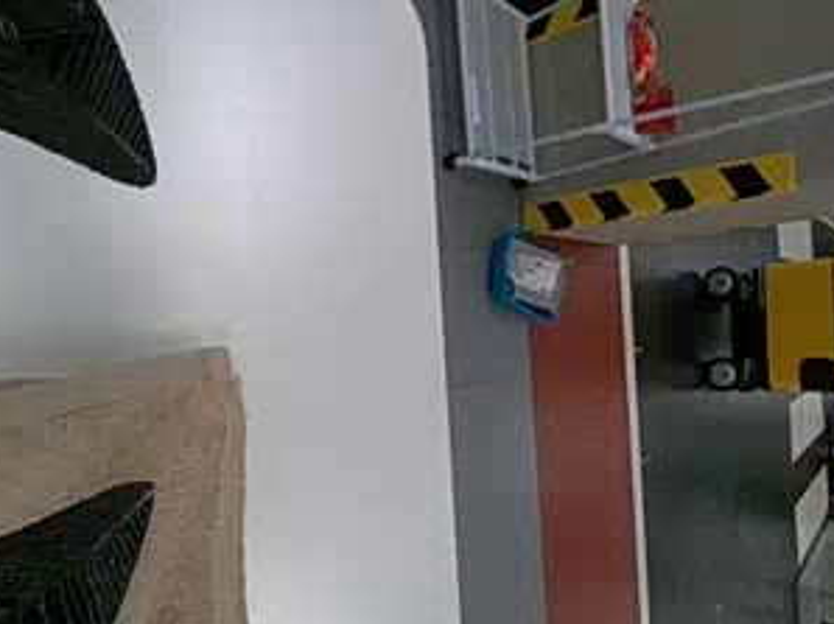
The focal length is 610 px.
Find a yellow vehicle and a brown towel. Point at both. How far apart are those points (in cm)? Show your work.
Yellow vehicle: pixel (793, 300), depth: about 328.1 cm
Brown towel: pixel (1, 451), depth: about 21.8 cm
Gap across the image: about 234.2 cm
Depth gap = 328.1 - 21.8 = 306.3 cm
Distance = sqrt(gap across the image^2 + depth gap^2) = sqrt(234.2^2 + 306.3^2) = 385.6 cm
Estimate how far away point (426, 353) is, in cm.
42.0
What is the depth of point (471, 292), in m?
1.854
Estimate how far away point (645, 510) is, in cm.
284.9
